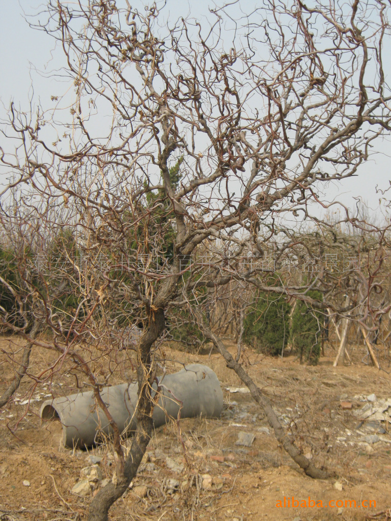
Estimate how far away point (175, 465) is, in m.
4.312
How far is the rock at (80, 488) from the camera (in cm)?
380.7
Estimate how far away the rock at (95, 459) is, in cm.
442.0
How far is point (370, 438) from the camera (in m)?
5.484
